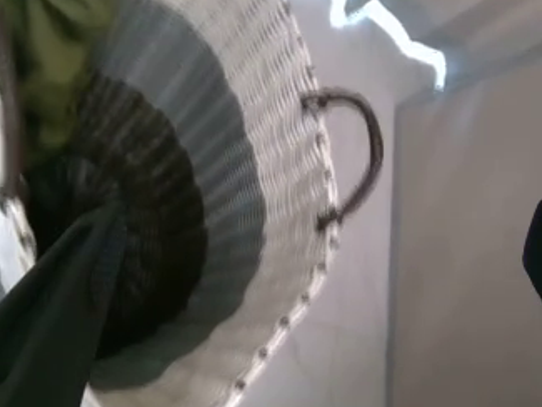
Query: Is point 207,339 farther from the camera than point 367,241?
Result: no
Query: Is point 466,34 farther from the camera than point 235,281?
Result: yes
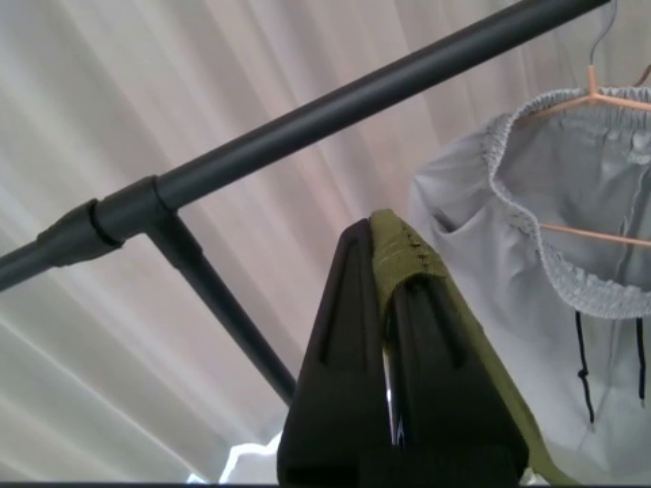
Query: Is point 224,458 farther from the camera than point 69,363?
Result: yes
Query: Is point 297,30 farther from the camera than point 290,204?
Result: no
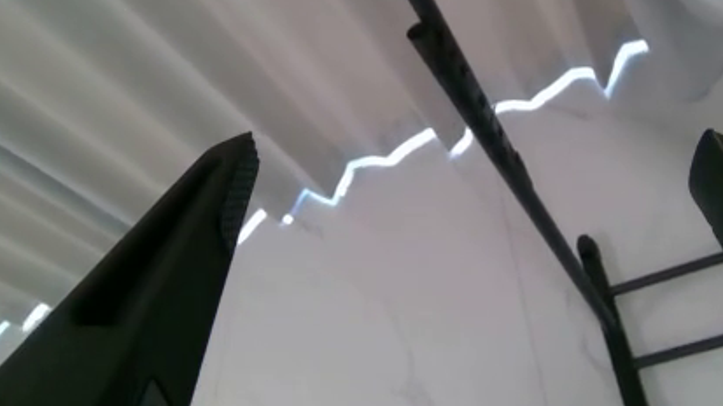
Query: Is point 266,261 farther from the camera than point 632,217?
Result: yes
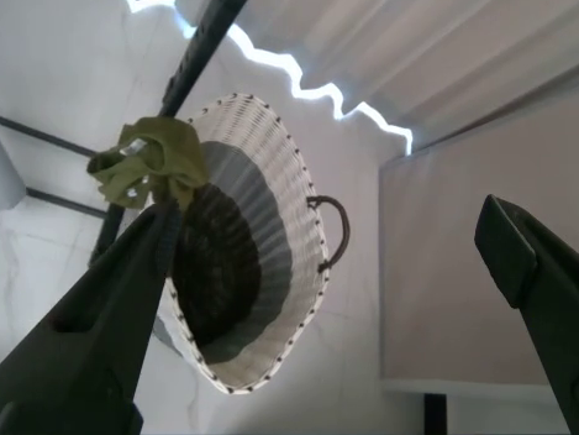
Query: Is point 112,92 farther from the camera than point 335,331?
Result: no
